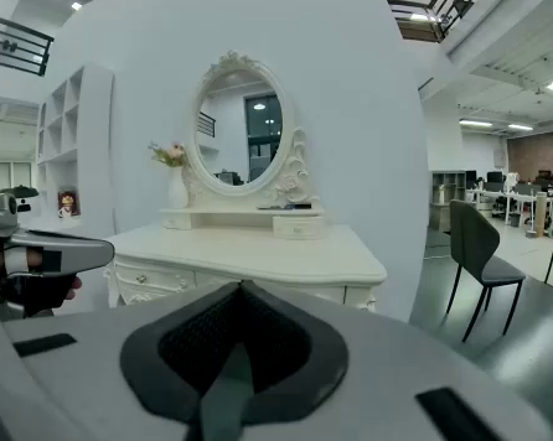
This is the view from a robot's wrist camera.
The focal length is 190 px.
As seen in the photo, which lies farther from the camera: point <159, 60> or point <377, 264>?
point <159, 60>
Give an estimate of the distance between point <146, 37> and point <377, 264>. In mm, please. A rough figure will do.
1742
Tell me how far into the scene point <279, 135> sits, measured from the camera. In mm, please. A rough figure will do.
783
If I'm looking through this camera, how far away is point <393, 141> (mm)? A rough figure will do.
737
